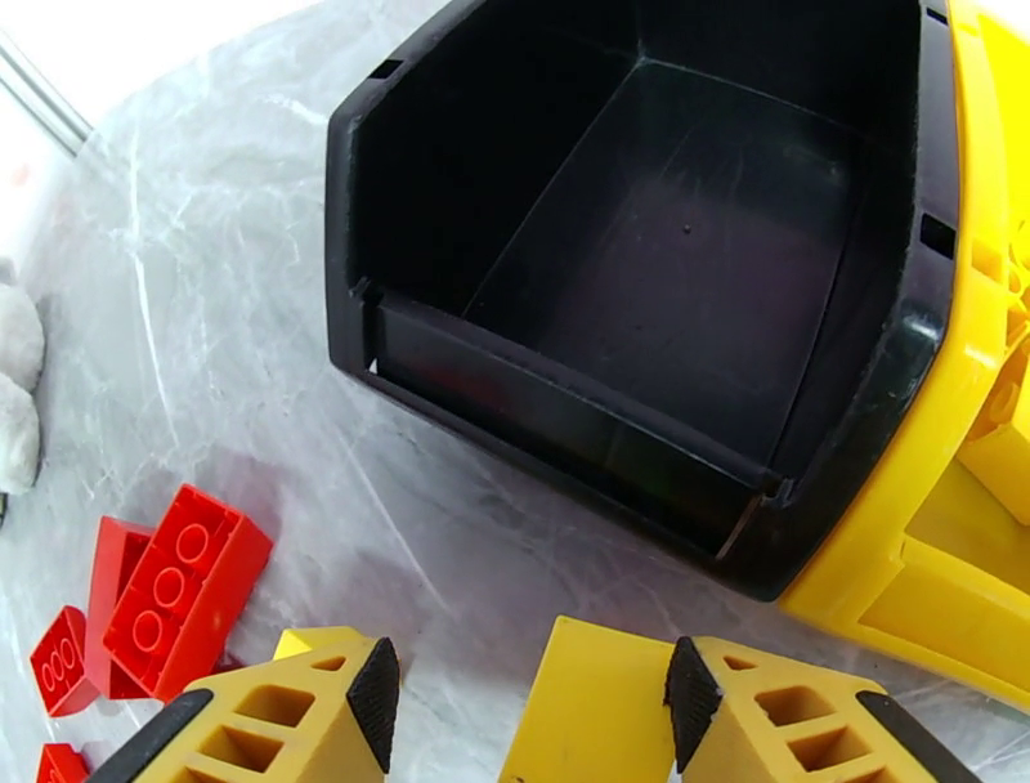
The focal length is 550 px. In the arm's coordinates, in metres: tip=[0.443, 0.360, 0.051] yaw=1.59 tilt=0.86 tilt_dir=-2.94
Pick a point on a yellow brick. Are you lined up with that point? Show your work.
Yellow brick: pixel (586, 708)
Spot straight below the gripper: (550, 658)
Error right in the image ≈ 0.008 m
Error up in the image ≈ -0.011 m
Image right, in the arm's axes = (cos(yaw), sin(yaw)) = (cos(1.59), sin(1.59)) = (-0.019, 1.000)
Image up, in the arm's axes = (-sin(yaw), cos(yaw)) = (-1.000, -0.019)
Move = error right * image right + error up * image up = 0.008 * (-0.019, 1.000) + (-0.011) * (-1.000, -0.019) = (0.011, 0.008) m
Target = tip + move = (0.443, 0.360) + (0.011, 0.008) = (0.454, 0.368) m
Length of the move = sqrt(0.011^2 + 0.008^2) = 0.014 m
Lined up (within 0.02 m)? 0.014 < 0.02, so yes
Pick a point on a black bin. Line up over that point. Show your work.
Black bin: pixel (670, 258)
Spot straight below the gripper: (550, 658)
Error right in the image ≈ 0.034 m
Error up in the image ≈ 0.106 m
Image right, in the arm's axes = (cos(yaw), sin(yaw)) = (cos(1.59), sin(1.59)) = (-0.019, 1.000)
Image up, in the arm's axes = (-sin(yaw), cos(yaw)) = (-1.000, -0.019)
Move = error right * image right + error up * image up = 0.034 * (-0.019, 1.000) + 0.106 * (-1.000, -0.019) = (-0.107, 0.032) m
Target = tip + move = (0.443, 0.360) + (-0.107, 0.032) = (0.336, 0.392) m
Length of the move = sqrt((-0.107)^2 + 0.032^2) = 0.112 m
Lined up already (within 0.02 m)? 0.112 >= 0.02, so no
